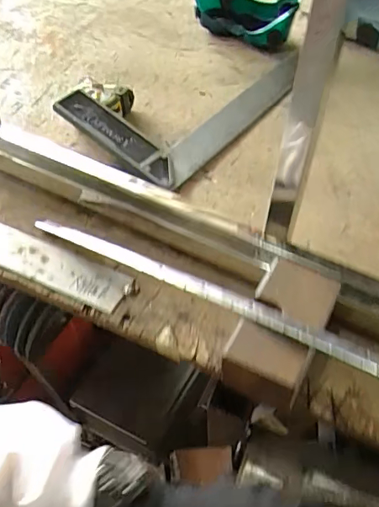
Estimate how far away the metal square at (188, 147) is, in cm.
65.4
